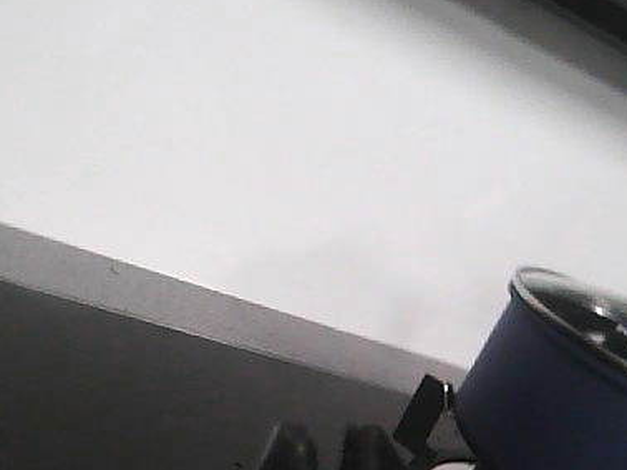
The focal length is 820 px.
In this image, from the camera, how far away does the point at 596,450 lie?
0.366 meters

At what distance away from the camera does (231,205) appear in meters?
0.610

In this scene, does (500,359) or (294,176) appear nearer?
(500,359)

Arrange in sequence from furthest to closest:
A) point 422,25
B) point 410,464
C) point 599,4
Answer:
1. point 422,25
2. point 599,4
3. point 410,464

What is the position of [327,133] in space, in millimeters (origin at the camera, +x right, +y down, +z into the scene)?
(10, -75, 604)

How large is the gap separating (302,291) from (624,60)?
308 millimetres

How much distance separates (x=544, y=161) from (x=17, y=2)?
1.319ft

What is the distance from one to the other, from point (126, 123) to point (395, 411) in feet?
0.901

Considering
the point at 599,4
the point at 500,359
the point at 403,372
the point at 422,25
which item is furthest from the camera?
the point at 403,372

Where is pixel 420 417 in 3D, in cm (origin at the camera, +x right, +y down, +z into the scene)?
(6.3, 10.8, 48.0)

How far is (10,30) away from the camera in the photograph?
0.532 m

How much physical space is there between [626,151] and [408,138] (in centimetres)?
18.8

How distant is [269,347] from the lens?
23.05 inches

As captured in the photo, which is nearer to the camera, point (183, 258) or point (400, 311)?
point (183, 258)

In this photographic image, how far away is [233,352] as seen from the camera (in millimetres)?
555

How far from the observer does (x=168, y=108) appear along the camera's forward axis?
572 mm

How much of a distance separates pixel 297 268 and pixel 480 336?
0.592 feet

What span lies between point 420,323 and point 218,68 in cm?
27.2

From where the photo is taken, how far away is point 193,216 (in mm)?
607

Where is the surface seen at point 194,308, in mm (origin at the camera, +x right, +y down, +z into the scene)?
(-86, 53, 593)

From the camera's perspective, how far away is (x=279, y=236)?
628mm

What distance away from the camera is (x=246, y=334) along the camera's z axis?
1.935ft

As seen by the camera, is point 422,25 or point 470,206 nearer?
point 422,25
